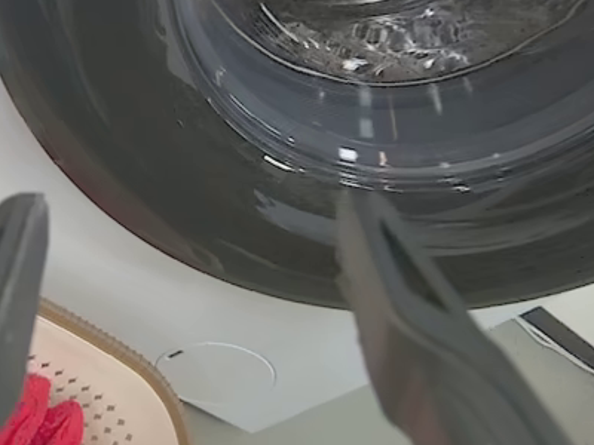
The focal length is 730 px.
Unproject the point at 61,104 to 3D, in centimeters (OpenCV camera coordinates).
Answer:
(-14.1, -7.0, 42.1)

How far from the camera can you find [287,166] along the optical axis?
0.489 m

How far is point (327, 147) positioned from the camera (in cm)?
49.5

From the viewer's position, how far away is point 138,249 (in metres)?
0.561

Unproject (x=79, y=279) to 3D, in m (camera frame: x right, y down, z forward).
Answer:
(-0.177, 0.047, 0.591)

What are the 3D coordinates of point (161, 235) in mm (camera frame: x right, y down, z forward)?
(-94, 8, 502)

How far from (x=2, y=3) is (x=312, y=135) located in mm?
216

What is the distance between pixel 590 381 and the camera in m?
1.527

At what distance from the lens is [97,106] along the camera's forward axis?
0.425m

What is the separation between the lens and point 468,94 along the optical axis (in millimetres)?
497

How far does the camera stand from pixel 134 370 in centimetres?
57.2

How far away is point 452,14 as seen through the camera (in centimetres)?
46.4

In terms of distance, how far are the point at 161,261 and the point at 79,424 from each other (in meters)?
0.130

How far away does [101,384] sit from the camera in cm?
57.4
